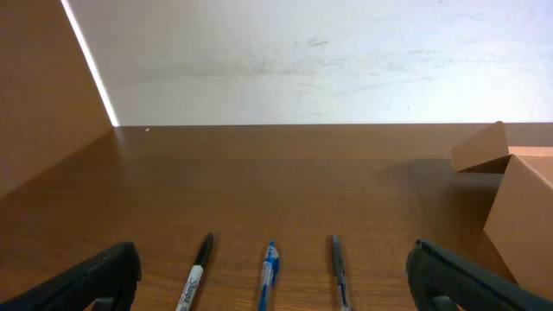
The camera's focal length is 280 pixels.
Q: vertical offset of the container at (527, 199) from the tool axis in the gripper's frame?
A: Down 6.9 centimeters
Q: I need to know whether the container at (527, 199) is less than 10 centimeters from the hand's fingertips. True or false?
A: False
